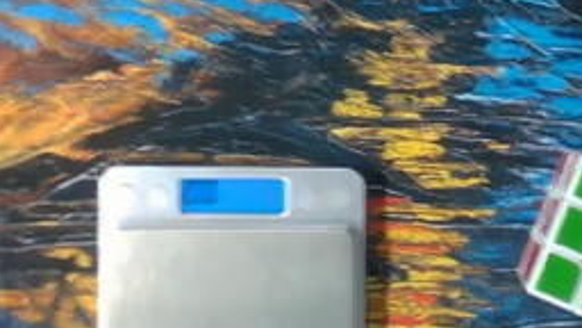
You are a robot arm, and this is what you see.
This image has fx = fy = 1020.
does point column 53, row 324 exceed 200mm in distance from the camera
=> Yep.
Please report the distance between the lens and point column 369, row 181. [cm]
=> 37.7
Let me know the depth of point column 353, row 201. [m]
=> 0.353
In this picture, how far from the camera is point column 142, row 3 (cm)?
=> 37.3
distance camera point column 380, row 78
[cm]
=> 37.3
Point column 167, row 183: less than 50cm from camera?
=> Yep.
